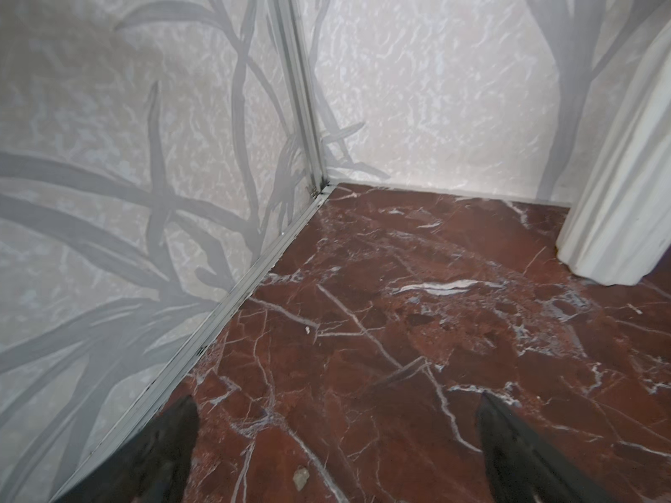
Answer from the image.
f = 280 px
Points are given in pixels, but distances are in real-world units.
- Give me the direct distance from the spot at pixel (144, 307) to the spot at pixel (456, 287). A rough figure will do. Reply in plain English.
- The distance is about 37 cm.
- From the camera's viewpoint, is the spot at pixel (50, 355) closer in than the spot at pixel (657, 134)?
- no
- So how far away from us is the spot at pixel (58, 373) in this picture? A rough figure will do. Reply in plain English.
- Roughly 27 cm.
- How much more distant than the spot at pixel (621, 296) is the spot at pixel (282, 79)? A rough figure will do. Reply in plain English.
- Just about 18 cm.
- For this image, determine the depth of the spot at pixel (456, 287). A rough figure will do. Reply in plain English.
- It's roughly 32 cm from the lens.
